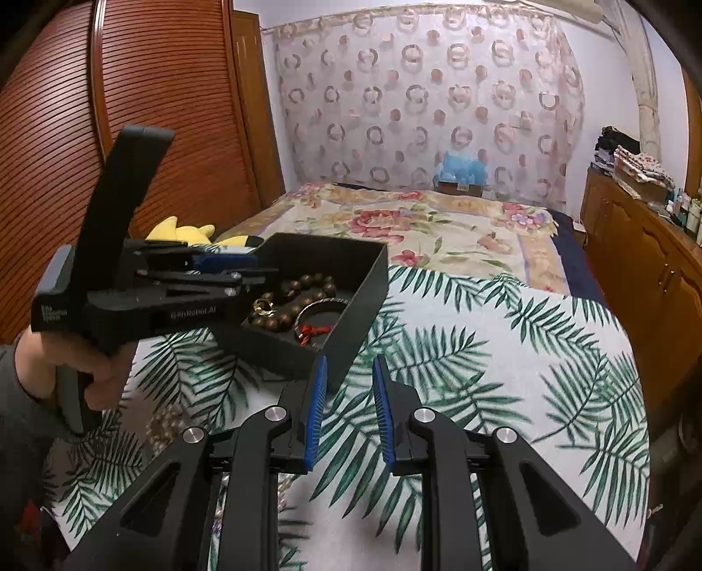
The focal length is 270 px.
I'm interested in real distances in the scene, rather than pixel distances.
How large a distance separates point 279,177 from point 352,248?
89.57 inches

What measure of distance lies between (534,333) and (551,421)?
0.090 meters

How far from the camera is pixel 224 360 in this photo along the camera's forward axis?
22.8cm

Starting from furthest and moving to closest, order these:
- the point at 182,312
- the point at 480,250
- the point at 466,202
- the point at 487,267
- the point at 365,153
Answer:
the point at 365,153
the point at 466,202
the point at 480,250
the point at 487,267
the point at 182,312

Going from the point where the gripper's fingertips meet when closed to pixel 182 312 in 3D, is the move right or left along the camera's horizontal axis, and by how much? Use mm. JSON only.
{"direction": "left", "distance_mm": 81}

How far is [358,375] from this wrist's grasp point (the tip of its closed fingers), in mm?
79

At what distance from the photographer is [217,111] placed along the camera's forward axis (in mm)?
920

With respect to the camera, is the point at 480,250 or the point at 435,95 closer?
the point at 480,250

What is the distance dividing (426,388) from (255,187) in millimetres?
1407

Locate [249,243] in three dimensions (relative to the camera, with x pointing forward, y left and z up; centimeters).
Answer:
(76.4, 30.1, 15.9)

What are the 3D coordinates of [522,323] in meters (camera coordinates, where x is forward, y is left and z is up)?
(0.217, -0.164, -0.025)

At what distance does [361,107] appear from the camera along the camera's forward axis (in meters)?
1.653

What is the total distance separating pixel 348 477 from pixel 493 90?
207.7cm

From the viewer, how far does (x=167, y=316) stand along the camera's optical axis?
106 mm

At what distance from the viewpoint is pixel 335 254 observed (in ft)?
0.870

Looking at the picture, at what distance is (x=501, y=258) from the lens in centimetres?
79.6

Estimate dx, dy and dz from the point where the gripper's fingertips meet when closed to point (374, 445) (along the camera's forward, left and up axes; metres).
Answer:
(0.029, -0.015, -0.061)

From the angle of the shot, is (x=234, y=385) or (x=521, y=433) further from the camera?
(x=234, y=385)

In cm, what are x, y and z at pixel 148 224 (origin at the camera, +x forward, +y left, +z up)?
(78.5, 75.4, 27.0)

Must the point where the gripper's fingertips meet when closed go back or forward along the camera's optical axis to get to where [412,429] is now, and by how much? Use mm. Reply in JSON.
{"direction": "back", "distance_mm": 56}

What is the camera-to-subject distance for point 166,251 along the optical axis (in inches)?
6.51

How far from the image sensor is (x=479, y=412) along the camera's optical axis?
0.536 ft

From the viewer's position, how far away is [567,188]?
1.345 meters

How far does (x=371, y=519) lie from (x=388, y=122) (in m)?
2.100

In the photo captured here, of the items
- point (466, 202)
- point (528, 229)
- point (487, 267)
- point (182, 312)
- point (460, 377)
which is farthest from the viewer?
point (466, 202)

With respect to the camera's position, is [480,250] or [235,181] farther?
[235,181]

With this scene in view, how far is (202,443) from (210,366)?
18.7cm
